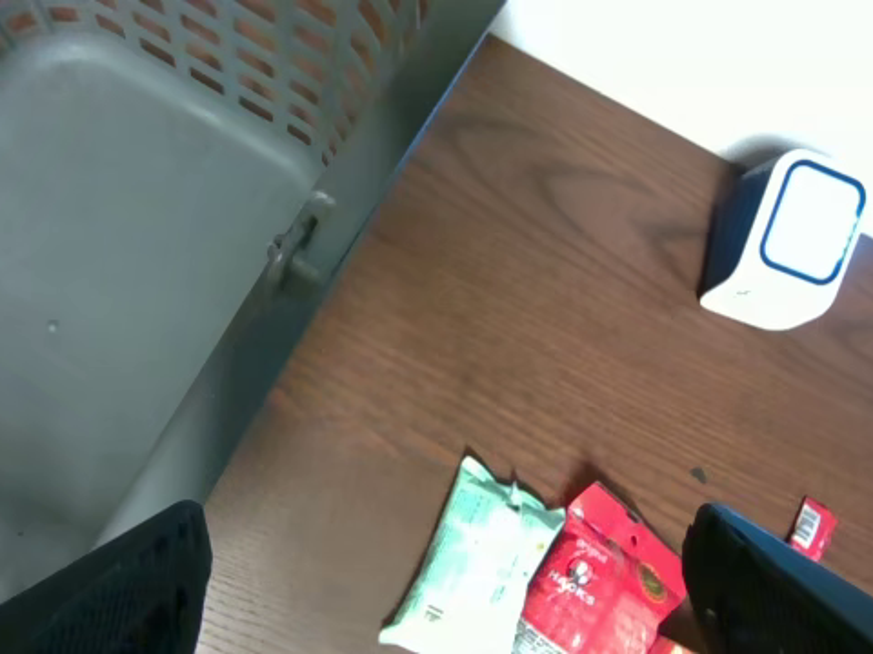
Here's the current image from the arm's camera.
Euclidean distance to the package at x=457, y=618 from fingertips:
324 mm.
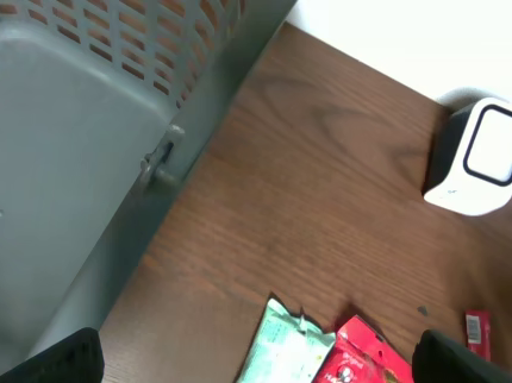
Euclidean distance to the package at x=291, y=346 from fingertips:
323 mm.
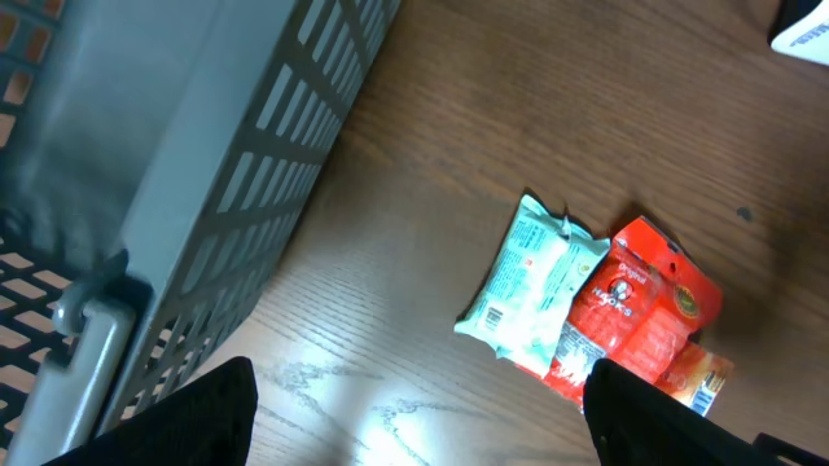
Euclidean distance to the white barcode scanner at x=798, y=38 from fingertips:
428 mm.
